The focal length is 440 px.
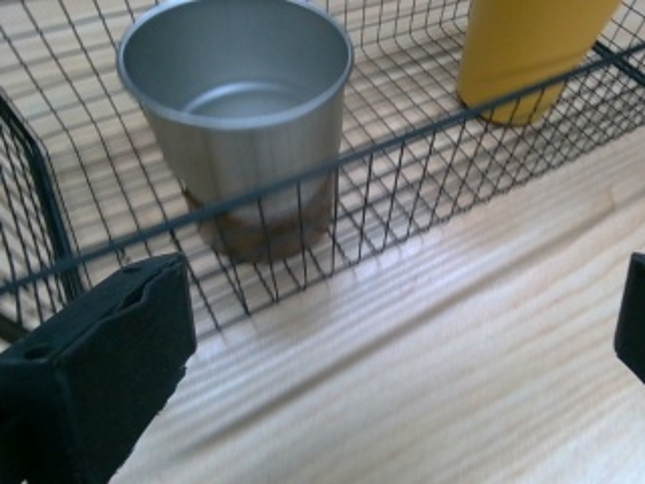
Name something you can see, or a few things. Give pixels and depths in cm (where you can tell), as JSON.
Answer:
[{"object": "wire basket", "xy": [418, 142]}, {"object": "yellow cup", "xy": [525, 49], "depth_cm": 21.0}, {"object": "steel cup", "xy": [236, 111]}]

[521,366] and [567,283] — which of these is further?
[567,283]

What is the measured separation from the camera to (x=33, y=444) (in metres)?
0.059

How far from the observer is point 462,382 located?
0.174 meters

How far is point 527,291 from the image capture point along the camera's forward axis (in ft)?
0.643

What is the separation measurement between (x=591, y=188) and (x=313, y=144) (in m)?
0.172

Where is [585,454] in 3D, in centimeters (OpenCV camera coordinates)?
(10.1, 8.2, 15.8)

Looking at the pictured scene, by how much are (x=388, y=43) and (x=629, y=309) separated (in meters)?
0.268

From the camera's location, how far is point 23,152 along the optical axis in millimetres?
241

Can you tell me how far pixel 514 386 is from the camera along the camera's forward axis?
0.172 m

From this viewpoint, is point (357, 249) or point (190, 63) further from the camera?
point (357, 249)

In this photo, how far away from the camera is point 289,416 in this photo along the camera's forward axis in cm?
16.8

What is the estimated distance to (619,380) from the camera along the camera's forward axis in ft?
0.567

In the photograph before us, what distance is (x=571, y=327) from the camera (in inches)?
7.32

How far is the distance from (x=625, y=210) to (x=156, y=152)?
0.834 feet

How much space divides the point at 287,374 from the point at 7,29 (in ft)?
0.980

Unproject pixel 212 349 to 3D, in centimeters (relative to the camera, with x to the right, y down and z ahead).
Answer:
(-4.4, 4.4, 18.2)

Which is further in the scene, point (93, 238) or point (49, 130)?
point (49, 130)
